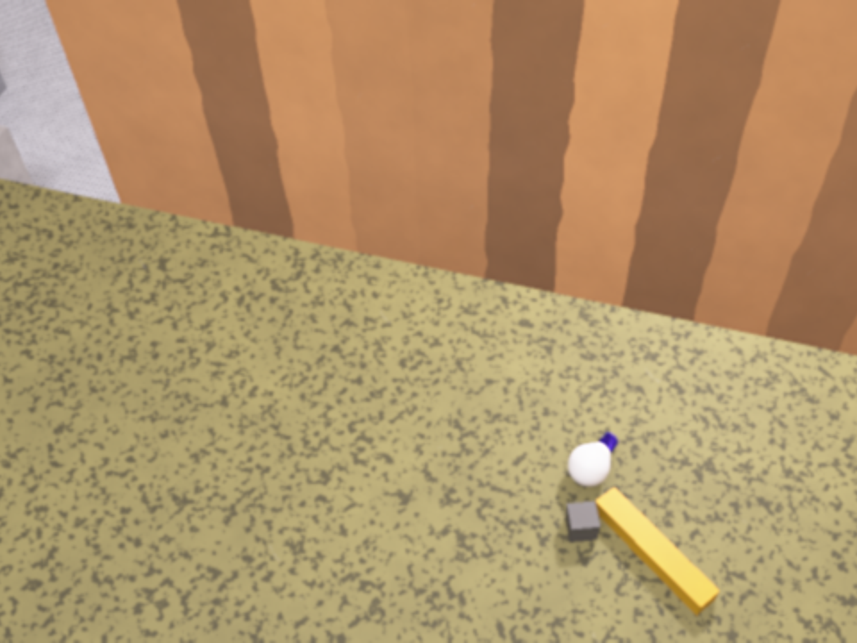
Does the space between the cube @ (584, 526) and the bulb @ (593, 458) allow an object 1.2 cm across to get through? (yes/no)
yes

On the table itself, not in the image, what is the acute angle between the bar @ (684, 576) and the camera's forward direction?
34 deg

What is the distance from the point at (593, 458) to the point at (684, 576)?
13.0 cm

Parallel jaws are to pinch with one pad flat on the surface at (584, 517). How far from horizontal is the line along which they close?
90 deg

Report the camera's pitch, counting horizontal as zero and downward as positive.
49 deg

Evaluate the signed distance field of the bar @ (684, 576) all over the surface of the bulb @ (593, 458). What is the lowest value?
1.2 cm

